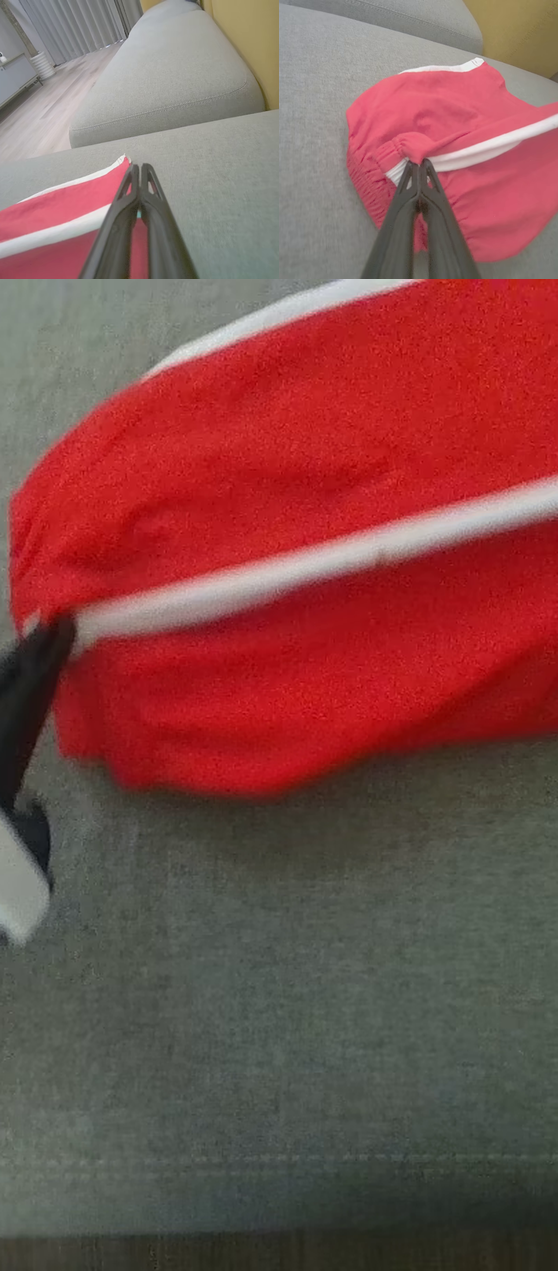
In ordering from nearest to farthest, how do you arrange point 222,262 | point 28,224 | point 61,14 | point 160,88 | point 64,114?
1. point 222,262
2. point 28,224
3. point 160,88
4. point 64,114
5. point 61,14

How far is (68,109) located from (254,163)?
173.3 centimetres

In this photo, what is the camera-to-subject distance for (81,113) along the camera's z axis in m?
0.615

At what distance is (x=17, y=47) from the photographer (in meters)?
3.047

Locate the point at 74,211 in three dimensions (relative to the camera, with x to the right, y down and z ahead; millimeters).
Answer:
(-84, 93, 239)

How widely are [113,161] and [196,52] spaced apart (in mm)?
502

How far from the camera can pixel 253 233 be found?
162mm

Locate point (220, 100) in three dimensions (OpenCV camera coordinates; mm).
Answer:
(190, -90, 454)

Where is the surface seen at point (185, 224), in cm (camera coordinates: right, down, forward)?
(4.7, 8.7, 18.9)

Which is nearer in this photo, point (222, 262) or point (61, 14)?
point (222, 262)

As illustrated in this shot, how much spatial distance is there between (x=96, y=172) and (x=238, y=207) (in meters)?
0.199

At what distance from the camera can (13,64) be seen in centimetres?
253.5

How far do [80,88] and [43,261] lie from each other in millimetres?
2113

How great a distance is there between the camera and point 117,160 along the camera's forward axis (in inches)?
12.70

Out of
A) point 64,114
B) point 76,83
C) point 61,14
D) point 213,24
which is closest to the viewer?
point 213,24

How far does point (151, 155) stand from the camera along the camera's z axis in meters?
0.298

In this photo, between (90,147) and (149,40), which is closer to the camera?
(90,147)

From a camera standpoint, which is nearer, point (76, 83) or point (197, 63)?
point (197, 63)

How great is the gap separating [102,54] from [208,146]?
320.9 centimetres

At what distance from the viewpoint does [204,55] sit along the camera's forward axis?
0.601 m

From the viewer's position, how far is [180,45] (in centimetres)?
73.7

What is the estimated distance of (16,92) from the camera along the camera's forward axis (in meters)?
2.503

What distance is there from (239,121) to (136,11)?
3522mm
